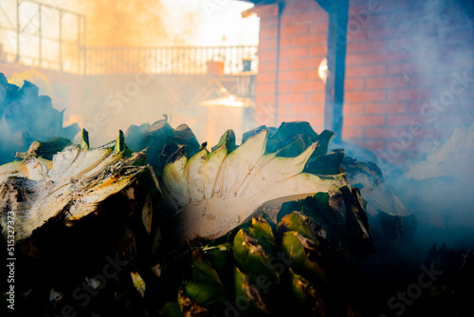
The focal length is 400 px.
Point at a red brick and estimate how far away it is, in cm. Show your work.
Position in the image: (387, 83)
Edges: (367, 83), (408, 82)
Size in pixels = sqrt((408 - 367)^2 + (83 - 82)^2) = 41 px
Physical size ≈ 23.0 cm
Distance = focal length * physical size / size in pixels = 400 * 23.0 / 41 = 224.4 cm
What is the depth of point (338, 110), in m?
2.501
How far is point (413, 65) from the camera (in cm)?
215.7
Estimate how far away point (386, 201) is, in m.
0.797
